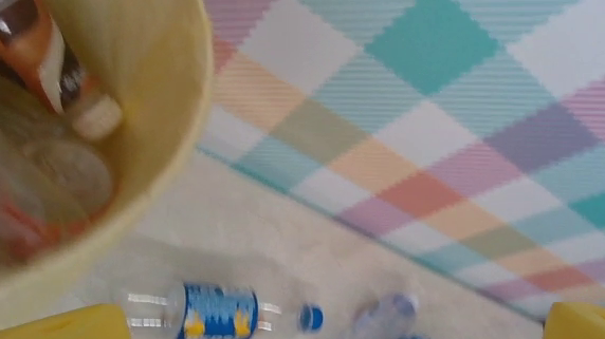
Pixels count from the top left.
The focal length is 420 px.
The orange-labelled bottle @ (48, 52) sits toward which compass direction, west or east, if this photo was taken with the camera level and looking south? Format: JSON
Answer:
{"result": "east"}
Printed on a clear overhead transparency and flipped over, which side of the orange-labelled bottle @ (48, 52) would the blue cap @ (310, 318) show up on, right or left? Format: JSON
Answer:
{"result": "left"}
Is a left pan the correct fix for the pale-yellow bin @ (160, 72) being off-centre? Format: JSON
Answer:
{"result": "yes"}
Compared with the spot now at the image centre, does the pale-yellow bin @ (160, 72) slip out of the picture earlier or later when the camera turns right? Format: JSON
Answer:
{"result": "earlier"}
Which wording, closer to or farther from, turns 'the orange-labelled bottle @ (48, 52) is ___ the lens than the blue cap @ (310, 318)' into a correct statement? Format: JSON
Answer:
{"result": "closer to"}
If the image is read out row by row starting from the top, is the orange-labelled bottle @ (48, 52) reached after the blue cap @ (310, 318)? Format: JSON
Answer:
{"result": "no"}
